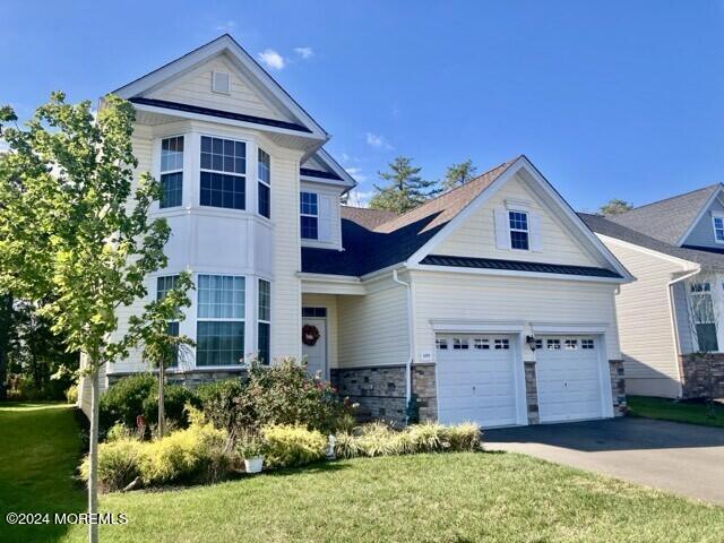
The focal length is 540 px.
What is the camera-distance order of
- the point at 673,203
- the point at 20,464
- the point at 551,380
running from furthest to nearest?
the point at 673,203, the point at 551,380, the point at 20,464

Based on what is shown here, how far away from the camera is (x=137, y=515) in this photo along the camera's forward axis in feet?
21.2

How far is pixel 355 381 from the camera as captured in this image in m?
15.3

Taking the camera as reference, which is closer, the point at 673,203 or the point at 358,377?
the point at 358,377

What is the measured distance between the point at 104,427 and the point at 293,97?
9171 millimetres

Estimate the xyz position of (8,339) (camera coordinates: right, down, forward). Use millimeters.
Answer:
(-15129, 2929, 23047)

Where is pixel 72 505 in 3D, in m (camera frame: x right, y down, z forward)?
(-3.80, 3.07, 7.09)

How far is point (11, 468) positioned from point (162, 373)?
281 centimetres

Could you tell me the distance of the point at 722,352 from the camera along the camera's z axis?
1883 centimetres

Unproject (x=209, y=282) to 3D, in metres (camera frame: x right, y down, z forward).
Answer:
(-3.51, 0.25, 12.41)

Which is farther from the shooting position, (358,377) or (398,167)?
(398,167)

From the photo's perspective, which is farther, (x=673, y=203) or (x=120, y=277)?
(x=673, y=203)

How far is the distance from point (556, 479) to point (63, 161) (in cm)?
768

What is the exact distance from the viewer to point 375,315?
14.7 metres

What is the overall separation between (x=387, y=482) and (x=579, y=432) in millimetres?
7024

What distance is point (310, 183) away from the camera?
16.6m

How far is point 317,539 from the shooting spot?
5.64m

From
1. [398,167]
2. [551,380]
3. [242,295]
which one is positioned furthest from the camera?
[398,167]

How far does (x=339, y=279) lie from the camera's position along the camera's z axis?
1481 centimetres

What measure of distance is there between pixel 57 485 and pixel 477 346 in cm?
991

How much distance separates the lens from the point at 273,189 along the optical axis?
1418 cm

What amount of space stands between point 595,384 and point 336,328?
777cm

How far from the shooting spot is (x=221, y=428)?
10.1 m
